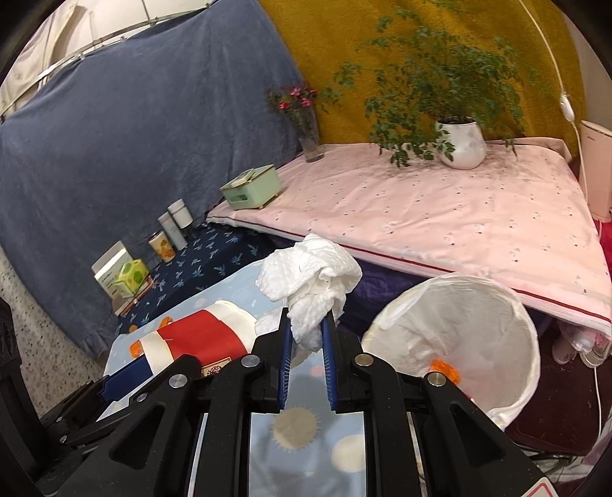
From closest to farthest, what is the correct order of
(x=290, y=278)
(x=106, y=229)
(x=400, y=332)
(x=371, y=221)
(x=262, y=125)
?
(x=290, y=278), (x=400, y=332), (x=371, y=221), (x=106, y=229), (x=262, y=125)

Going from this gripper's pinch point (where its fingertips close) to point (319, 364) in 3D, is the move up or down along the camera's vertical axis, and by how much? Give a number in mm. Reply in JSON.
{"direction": "down", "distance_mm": 117}

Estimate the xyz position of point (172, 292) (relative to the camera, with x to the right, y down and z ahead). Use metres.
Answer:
(-0.472, 0.123, 0.726)

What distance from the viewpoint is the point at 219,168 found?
3.483 ft

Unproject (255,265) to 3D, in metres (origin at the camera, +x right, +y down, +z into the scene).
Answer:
(-0.133, 0.022, 0.600)

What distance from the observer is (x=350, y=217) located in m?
0.530

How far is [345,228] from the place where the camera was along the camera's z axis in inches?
19.27

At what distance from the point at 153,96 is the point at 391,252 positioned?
115.9 centimetres

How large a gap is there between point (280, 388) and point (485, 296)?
350mm

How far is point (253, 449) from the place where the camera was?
9.18 inches

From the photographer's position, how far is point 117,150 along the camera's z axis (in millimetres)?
703

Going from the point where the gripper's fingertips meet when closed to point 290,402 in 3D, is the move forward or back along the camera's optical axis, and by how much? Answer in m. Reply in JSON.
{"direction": "forward", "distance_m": 0.150}

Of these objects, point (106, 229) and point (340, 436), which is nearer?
point (340, 436)

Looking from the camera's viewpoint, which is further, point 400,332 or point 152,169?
point 152,169

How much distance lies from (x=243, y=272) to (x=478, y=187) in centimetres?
63.3

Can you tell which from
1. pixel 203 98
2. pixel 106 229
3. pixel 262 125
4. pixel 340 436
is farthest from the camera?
pixel 262 125

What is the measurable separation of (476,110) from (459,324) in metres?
0.458

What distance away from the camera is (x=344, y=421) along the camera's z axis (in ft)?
0.772

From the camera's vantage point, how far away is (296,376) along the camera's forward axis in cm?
31.2

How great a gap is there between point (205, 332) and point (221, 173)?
1.103 meters

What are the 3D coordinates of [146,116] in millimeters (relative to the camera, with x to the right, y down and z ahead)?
(-724, -634, 737)

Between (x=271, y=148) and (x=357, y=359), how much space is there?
128.6 centimetres

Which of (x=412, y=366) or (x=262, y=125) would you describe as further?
(x=262, y=125)

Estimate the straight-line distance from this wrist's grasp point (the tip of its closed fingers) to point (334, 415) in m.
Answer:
0.200

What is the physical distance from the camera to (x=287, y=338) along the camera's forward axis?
0.093 m

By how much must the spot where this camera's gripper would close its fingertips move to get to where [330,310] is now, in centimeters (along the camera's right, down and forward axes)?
(1.0, -1.2, -2.0)

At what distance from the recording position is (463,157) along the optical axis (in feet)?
1.640
